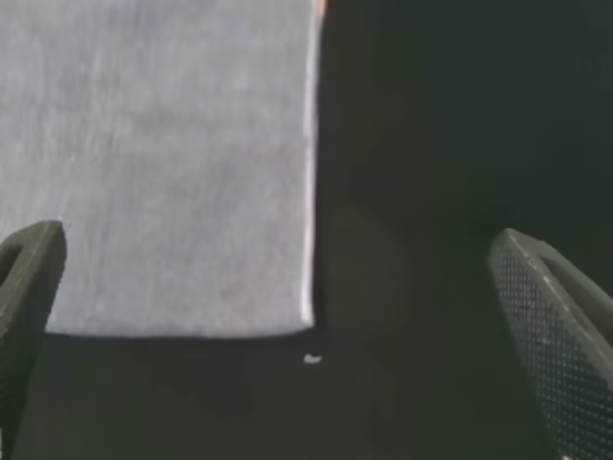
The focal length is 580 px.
The surface at (314, 61) is how far from the camera?
Answer: 46.6 cm
From this vantage point, how far off is the surface at (546, 300)?
Answer: 10.7 cm
I'd like to know the distance between the surface at (100, 180) and the surface at (314, 61).
Answer: 19.0 cm
Which object, the surface at (100, 180) or the surface at (198, 450), has more distance to the camera?
Answer: the surface at (100, 180)
Depth estimate for the surface at (104, 353), please.
Answer: 37.4 cm
Taking 65 cm as the threshold, is the surface at (106, 275) beyond it from the camera?
Answer: nope
